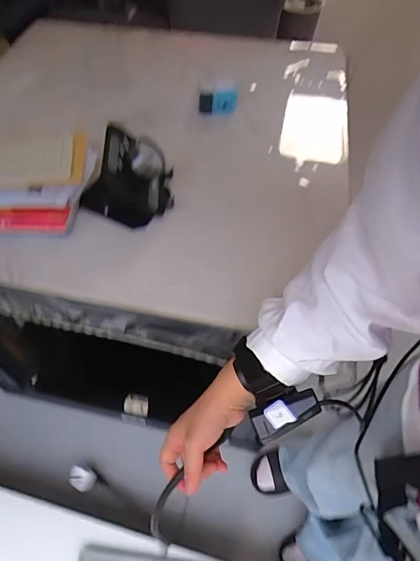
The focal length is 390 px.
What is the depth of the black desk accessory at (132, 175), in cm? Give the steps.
Edge pixels: (100, 169), (174, 200)
True size ≈ 12.7 cm
Size in pixels = √((174 - 100)² + (200 - 169)²) = 80 px
Distance = focal length · true size / size in pixels = 390 · 12.7 / 80 = 61.9 cm
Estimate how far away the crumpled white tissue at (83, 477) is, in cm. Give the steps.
Edge pixels: (68, 478), (97, 478)
True size ≈ 7.5 cm
Size in pixels = 97 - 68 = 29 px
Distance = focal length · true size / size in pixels = 390 · 7.5 / 29 = 100.9 cm
